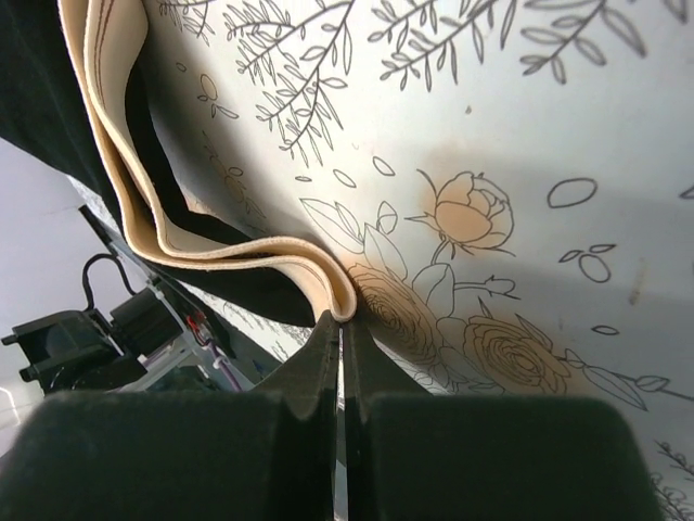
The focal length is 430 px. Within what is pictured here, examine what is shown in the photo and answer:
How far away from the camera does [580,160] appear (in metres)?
0.060

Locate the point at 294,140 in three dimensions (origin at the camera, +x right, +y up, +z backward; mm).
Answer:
(-14, 33, -111)

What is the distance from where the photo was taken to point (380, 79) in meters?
0.078

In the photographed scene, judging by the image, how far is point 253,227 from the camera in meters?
0.171

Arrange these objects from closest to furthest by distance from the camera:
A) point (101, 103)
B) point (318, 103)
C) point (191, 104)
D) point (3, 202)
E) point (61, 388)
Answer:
point (318, 103) < point (101, 103) < point (191, 104) < point (61, 388) < point (3, 202)

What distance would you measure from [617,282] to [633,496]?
0.046 metres

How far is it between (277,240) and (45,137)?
11.9 cm

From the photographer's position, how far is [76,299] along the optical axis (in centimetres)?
67.7

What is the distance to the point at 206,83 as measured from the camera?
12.8cm

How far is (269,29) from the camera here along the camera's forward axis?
0.302ft

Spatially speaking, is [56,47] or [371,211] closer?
[371,211]

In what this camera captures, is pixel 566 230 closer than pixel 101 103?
Yes

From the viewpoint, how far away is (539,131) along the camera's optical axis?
0.204ft

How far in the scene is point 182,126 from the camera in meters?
0.162

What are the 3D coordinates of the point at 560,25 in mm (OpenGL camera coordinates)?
(26, 30, -52)

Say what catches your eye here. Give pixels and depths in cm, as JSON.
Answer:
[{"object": "folded waistband", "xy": [217, 255], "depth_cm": 13.5}]

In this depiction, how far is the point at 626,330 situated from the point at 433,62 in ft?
0.181

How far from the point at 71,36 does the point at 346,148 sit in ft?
0.282
